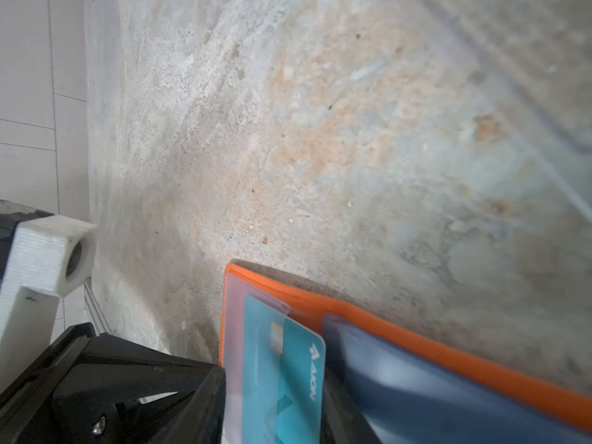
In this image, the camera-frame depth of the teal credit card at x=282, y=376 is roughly 9.9 centimetres.
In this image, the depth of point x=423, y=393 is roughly 6.9 centimetres.
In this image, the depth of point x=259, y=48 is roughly 12.3 centimetres.
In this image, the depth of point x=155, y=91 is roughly 21.1 centimetres.
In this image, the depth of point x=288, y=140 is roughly 11.2 centimetres.
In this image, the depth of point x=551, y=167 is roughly 6.3 centimetres.
